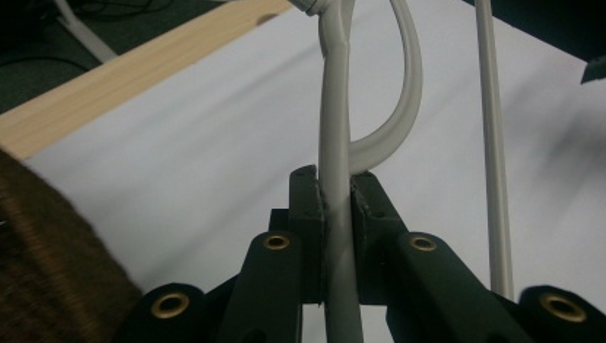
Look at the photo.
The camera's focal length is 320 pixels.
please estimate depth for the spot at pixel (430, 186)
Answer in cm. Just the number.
32.4
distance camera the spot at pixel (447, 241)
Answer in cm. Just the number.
29.4
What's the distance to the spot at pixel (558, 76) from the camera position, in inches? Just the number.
16.8
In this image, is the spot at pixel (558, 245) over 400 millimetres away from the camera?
No
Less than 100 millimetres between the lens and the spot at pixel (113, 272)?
No
